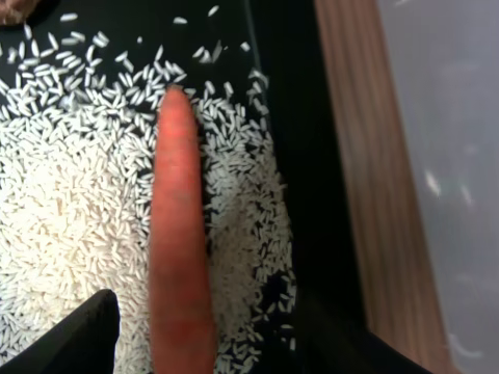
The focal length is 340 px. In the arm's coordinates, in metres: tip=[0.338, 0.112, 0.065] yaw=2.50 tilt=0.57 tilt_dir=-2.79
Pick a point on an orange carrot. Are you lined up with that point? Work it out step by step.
Orange carrot: at (182, 331)
Spot straight below the gripper: (165, 268)
Offset right in the image ~ 0.006 m
Offset up in the image ~ -0.024 m
Image right, in the arm's axes = (cos(yaw), sin(yaw)) = (cos(2.50), sin(2.50)) = (-0.801, 0.598)
Image up, in the arm's axes = (-sin(yaw), cos(yaw)) = (-0.598, -0.801)
Move = offset right * image right + offset up * image up = 0.006 * (-0.801, 0.598) + (-0.024) * (-0.598, -0.801) = (0.010, 0.023) m
New position = tip + move = (0.338, 0.112) + (0.010, 0.023) = (0.348, 0.135) m
Length of the move = sqrt(0.010**2 + 0.023**2) = 0.025 m
Lined up (within 0.02 m)? 0.025 >= 0.02, so no
